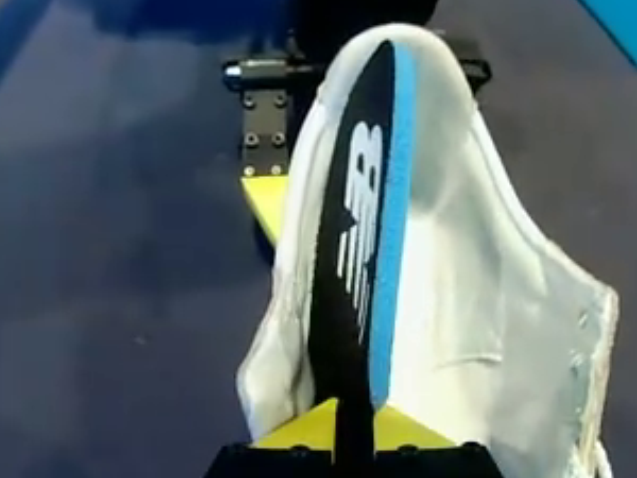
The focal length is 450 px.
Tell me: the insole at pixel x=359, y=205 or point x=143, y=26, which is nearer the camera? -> That's the insole at pixel x=359, y=205.
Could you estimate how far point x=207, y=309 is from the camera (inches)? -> Maybe 8.5 in.
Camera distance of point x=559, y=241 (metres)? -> The depth is 0.231 m.
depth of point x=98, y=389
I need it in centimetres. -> Approximately 19.7 cm.
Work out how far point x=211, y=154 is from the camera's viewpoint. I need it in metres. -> The depth is 0.262 m.
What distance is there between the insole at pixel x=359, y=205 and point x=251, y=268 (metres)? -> About 0.118 m.
